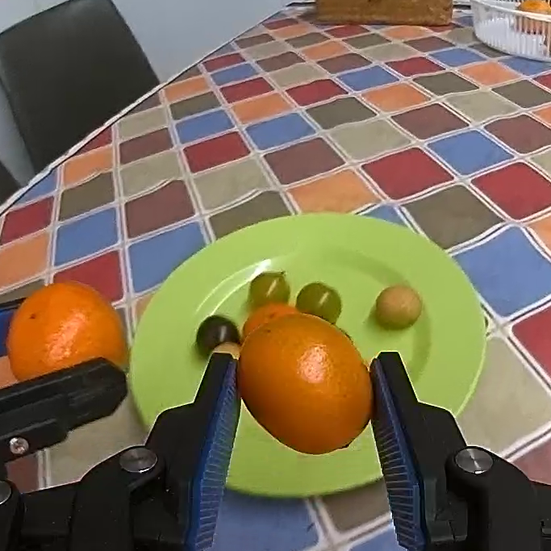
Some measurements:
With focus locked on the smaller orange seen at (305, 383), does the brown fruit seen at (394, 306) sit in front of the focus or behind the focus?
Behind the focus
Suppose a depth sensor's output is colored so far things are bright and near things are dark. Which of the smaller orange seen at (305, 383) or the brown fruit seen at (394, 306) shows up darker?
The smaller orange
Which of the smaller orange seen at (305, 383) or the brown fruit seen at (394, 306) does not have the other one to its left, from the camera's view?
The smaller orange
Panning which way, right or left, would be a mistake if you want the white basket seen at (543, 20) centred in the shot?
Left
